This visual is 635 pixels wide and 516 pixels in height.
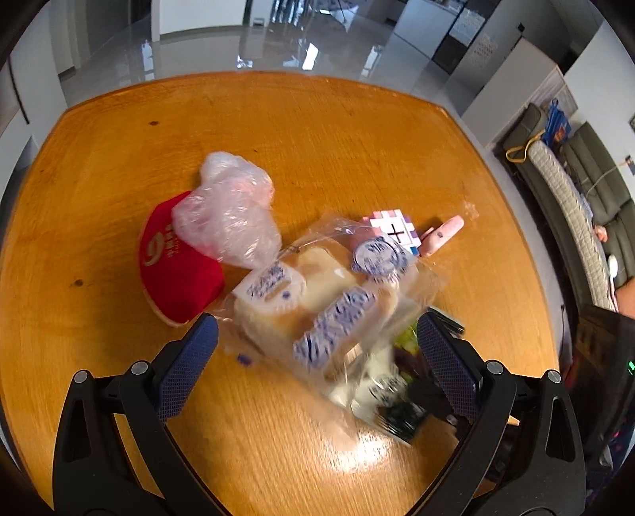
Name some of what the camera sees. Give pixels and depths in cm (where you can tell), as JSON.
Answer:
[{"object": "bread loaf", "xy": [310, 301]}, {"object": "wooden table", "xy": [317, 131], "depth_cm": 25.6}, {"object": "crumpled clear plastic bag", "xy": [230, 214]}, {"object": "red pouch", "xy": [174, 270], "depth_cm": 12.8}, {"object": "sofa", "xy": [575, 206]}]

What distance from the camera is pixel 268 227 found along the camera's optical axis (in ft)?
0.47

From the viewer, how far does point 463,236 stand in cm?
25.1

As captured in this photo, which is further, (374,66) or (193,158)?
(374,66)

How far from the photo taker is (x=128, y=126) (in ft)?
0.65

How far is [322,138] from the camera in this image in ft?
0.83

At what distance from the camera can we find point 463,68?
1.85 metres

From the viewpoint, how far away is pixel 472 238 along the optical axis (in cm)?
25.5

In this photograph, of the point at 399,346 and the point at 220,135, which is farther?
the point at 220,135

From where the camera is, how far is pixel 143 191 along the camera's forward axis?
0.569 ft

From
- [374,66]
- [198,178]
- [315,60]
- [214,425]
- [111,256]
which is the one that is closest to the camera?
[214,425]

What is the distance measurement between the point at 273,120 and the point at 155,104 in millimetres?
167

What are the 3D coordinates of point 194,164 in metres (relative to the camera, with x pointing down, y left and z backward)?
(-0.083, 0.116, -0.197)

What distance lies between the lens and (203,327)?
9.1 cm

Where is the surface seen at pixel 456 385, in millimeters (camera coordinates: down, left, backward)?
(46, -49, -67)

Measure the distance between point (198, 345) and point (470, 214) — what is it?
322mm

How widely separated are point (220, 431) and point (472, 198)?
38.3 cm

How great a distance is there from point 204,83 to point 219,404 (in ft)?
1.23
